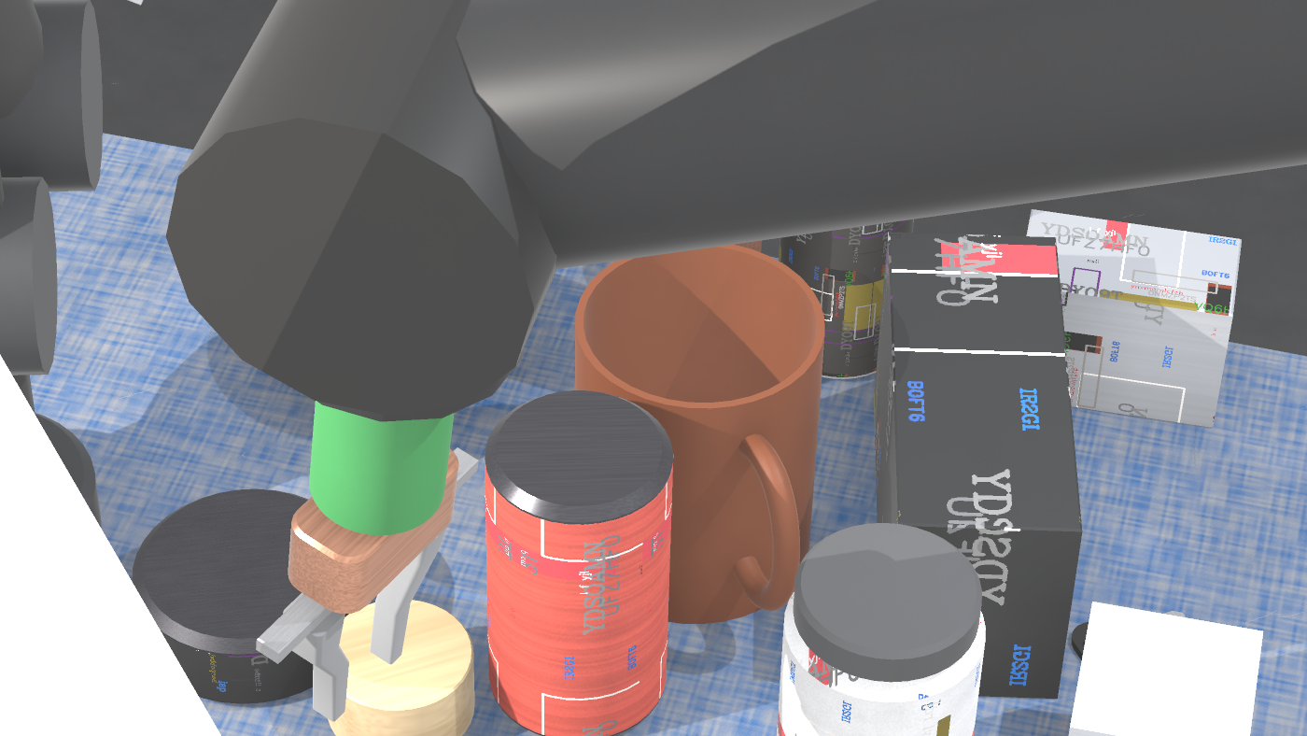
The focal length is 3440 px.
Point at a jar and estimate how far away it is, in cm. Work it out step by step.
Position in the image: (882, 637)
Edges: (783, 629), (985, 629)
Span in pixels = 985 - 783 = 202 px
Actual span ≈ 6.8 cm
Depth = focal length * actual span / span in pixels = 3440 * 6.8 / 202 = 115.8 cm
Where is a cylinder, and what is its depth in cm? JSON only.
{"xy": [410, 684], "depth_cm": 124.0}
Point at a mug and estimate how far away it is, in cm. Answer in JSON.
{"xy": [718, 448], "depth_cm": 124.2}
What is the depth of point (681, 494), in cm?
125.8
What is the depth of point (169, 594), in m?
1.26
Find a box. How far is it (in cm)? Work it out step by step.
Position in the image: (1144, 315)
Edges: (1110, 412), (1137, 224)
Span in pixels = sqrt((1137 - 1110)^2 + (412 - 224)^2) = 190 px
Actual span ≈ 7.7 cm
Depth = focal length * actual span / span in pixels = 3440 * 7.7 / 190 = 139.4 cm
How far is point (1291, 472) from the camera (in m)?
1.37
